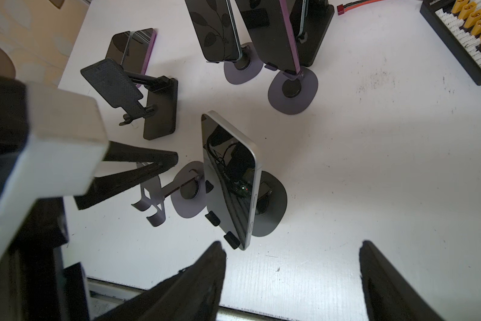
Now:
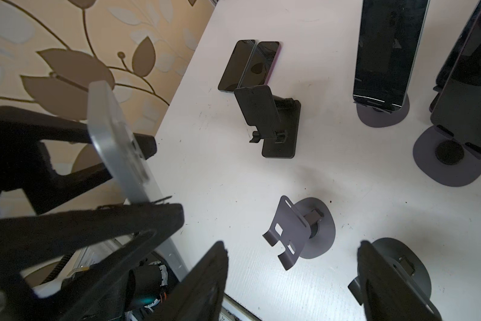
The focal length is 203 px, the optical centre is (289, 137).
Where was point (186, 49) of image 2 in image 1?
[61, 57]
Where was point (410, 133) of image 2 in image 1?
[265, 82]
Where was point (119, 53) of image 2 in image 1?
out of view
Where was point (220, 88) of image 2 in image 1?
hidden
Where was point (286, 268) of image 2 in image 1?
[155, 227]
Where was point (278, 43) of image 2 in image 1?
[152, 30]
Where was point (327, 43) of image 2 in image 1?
hidden
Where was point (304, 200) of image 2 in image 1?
[186, 166]
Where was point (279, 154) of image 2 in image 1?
[161, 133]
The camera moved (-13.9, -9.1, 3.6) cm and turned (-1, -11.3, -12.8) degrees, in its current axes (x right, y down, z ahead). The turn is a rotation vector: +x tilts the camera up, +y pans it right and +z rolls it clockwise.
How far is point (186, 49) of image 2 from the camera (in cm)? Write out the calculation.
Same point in image 1: (61, 57)
Lens distortion: small, but non-square pixels can throw off triangulation
Depth ~ 68.3 cm
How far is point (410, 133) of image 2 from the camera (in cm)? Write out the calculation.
Same point in image 1: (265, 82)
Lens distortion: small
Without the rotation = (265, 82) rotated by (1, 11.3, 12.8) degrees = (318, 79)
Shift in x = 318 - 410 = -92 px
Pixels from centre = 318 - 289 = 29 px
Depth = (focal length * move right - pixels from centre * move ahead) / shift = (203 * (-13.9) - 29 * 3.6) / (-92) = (-2821.7 - 104.4) / (-92) = -2926.1 / (-92) = 31.8 cm
